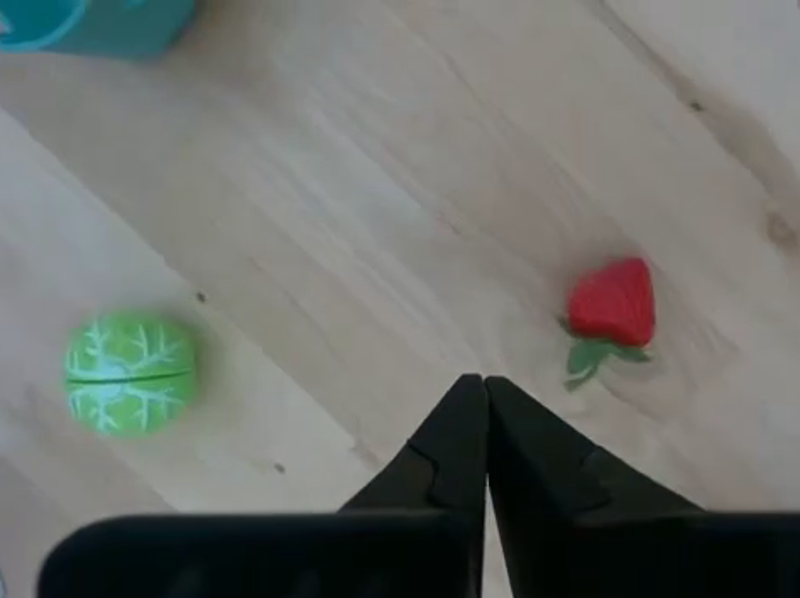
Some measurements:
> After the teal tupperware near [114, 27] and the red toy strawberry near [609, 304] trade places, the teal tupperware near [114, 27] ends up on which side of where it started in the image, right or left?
right
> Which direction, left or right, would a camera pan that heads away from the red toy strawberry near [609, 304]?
left
